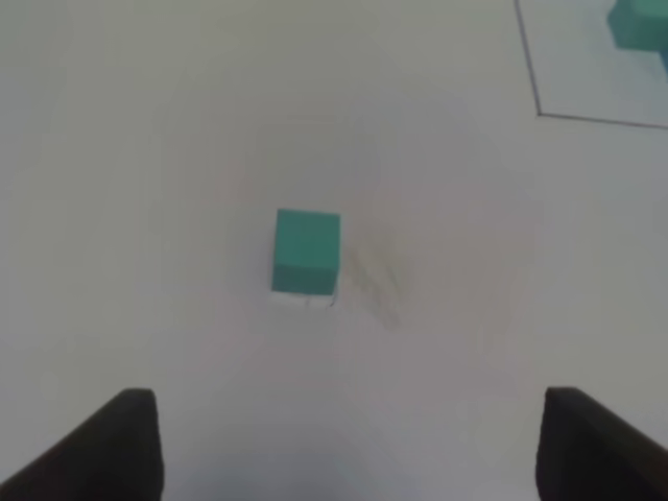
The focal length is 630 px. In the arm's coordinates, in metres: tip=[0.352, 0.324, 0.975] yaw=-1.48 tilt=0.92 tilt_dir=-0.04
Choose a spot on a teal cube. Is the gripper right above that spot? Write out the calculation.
Teal cube: pixel (306, 253)
Spot straight below the gripper: below the picture
Gap right in the picture ~ 0.014 m
Gap up in the picture ~ 0.151 m
Picture right, in the arm's axes = (cos(yaw), sin(yaw)) = (cos(-1.48), sin(-1.48)) = (0.091, -0.996)
Picture up, in the arm's axes = (-sin(yaw), cos(yaw)) = (0.996, 0.091)
Move = gap right * picture right + gap up * picture up = 0.014 * (0.091, -0.996) + 0.151 * (0.996, 0.091) = (0.152, 0.000) m
Goal = tip + move = (0.352, 0.324) + (0.152, 0.000) = (0.504, 0.324) m
Length of the move = sqrt(0.152**2 + 0.000**2) = 0.152 m
Lined up (within 0.02 m)? 0.152 >= 0.02, so no
